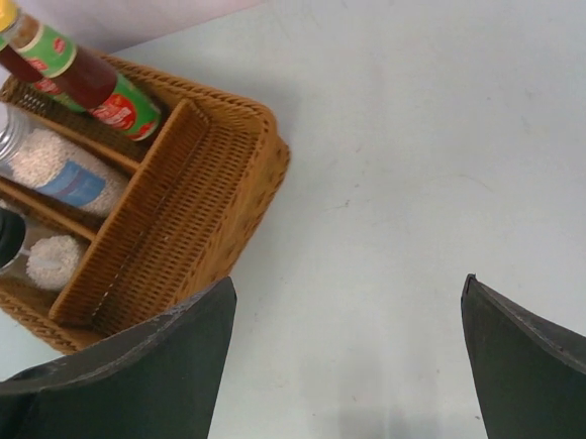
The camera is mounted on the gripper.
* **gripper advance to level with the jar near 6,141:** 21.9 centimeters.
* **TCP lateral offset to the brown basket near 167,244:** Left: 19.7 centimeters.
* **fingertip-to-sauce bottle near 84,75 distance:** 41.3 centimeters.
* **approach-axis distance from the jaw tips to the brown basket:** 21.2 centimeters.
